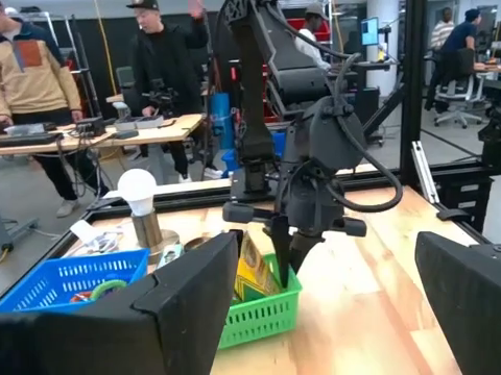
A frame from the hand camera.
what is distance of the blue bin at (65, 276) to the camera 49.0 cm or so.
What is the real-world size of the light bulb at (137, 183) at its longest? Around 7.8 cm, longest side.
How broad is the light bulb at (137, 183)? roughly 5.2 cm
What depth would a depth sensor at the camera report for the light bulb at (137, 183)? Somewhere near 54.6 cm.
